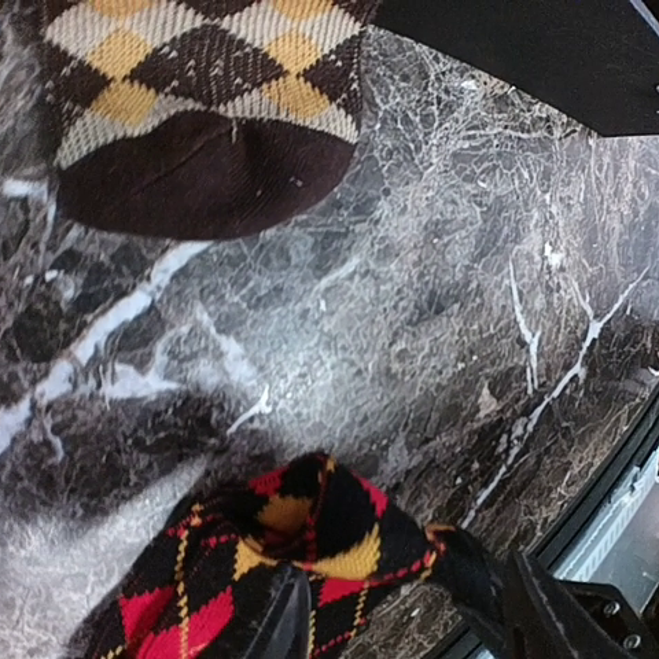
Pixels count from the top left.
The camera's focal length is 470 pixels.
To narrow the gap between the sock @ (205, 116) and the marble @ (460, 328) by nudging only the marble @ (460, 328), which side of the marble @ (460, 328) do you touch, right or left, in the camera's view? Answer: right
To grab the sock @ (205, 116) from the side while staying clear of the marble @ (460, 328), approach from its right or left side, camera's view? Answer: left
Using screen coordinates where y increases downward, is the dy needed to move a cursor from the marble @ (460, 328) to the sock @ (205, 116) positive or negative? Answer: negative
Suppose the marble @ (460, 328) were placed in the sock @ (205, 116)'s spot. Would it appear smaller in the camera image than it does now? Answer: no
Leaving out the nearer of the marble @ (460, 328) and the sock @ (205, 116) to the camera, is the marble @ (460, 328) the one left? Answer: yes
